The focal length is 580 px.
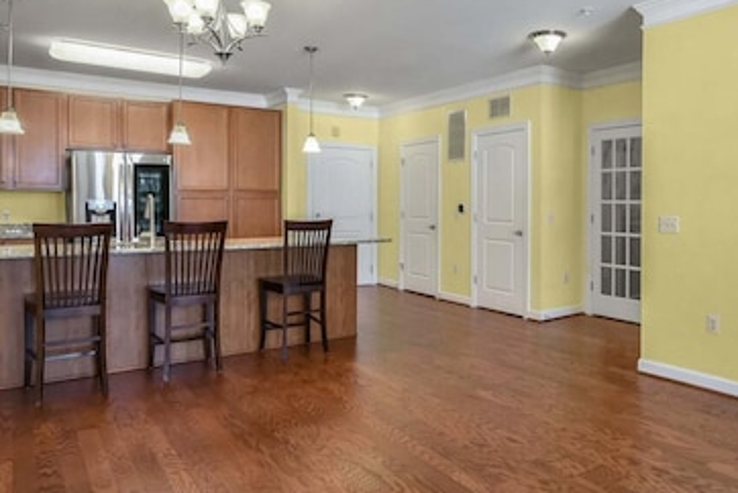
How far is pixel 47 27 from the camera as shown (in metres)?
4.80

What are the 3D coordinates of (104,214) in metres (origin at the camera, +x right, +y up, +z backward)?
(-2.61, 0.36, -6.37)

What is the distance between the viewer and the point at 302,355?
4.77m

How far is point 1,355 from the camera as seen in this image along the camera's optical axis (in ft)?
13.7

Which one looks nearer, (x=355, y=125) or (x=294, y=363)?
(x=294, y=363)

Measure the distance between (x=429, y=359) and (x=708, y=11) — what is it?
10.2ft

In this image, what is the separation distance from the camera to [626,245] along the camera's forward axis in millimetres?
5465

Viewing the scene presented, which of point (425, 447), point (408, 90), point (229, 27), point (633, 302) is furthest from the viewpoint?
point (408, 90)

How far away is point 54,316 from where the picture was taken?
12.6ft

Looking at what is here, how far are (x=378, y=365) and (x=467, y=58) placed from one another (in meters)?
2.87

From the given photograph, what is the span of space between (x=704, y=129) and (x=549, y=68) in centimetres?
231

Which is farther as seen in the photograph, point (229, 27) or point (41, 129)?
point (41, 129)

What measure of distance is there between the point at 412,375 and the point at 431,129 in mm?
3801

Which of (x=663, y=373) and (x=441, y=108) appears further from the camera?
(x=441, y=108)

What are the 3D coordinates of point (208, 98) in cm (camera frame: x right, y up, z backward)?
(-183, 176, -704)

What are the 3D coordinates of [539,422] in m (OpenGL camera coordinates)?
(0.94, -0.95, -3.20)

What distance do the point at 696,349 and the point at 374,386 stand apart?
2104 millimetres

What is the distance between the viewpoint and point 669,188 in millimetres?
3673

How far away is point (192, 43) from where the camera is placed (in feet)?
16.3

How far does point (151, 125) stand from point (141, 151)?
33 cm

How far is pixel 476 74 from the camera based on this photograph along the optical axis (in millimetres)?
5873

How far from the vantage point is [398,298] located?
283 inches

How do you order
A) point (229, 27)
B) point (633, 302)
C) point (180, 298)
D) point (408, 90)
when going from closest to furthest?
point (229, 27) → point (180, 298) → point (633, 302) → point (408, 90)
